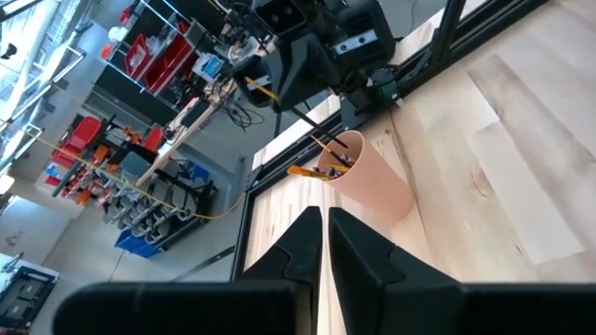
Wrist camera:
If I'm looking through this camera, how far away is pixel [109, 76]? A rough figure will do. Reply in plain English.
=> Judging by eye, pixel [109, 76] is 5.0 m from the camera.
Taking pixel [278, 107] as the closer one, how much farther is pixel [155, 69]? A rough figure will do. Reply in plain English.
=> The depth of pixel [155, 69] minus the depth of pixel [278, 107] comes out to 4.6 m.
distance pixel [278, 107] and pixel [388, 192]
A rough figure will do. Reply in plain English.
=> The Euclidean distance from pixel [278, 107] to pixel [388, 192] measures 0.2 m.
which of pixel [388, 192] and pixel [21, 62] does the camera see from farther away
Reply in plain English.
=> Out of pixel [388, 192] and pixel [21, 62], the one further from the camera is pixel [21, 62].
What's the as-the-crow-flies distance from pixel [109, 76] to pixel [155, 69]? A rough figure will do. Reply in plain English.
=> Measured point to point, pixel [109, 76] and pixel [155, 69] are 0.8 m apart.
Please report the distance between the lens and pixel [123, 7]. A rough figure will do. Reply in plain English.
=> Measured from the camera, pixel [123, 7] is 4.6 m away.
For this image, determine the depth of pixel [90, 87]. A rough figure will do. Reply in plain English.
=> From the lens, pixel [90, 87] is about 5.0 m away.
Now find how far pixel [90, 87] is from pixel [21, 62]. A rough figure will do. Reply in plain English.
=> Between pixel [21, 62] and pixel [90, 87], the distance is 0.9 m.
